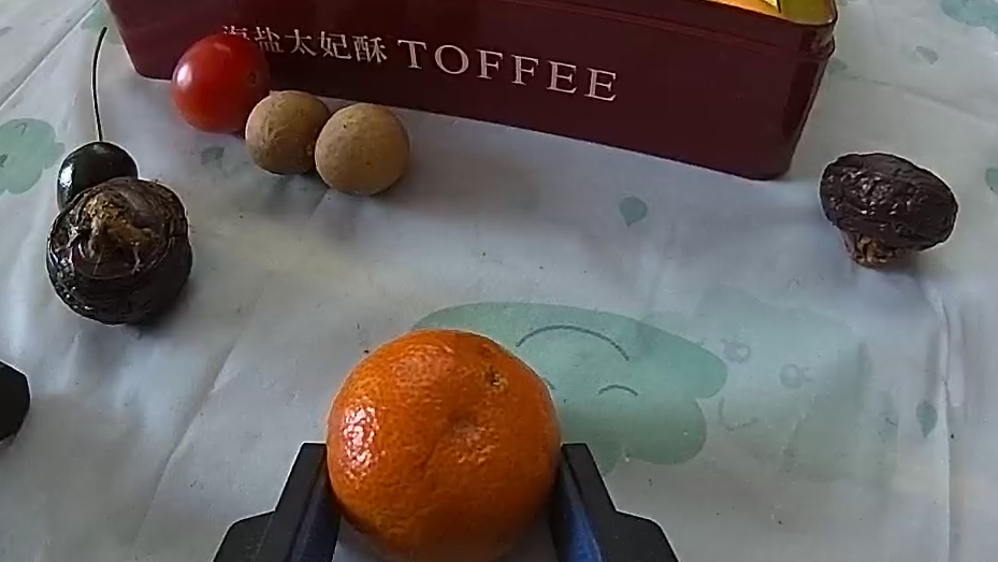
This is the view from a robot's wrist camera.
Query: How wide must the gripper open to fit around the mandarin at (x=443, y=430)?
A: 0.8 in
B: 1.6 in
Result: B
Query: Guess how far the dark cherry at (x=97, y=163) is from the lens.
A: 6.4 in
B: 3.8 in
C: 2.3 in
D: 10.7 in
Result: A
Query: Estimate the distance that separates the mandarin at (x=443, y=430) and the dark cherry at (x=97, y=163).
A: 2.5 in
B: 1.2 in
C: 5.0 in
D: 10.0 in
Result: C
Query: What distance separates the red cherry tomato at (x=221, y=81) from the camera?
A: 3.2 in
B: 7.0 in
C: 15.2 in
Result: B
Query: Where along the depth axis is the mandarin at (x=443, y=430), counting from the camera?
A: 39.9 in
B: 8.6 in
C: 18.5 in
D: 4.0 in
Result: D
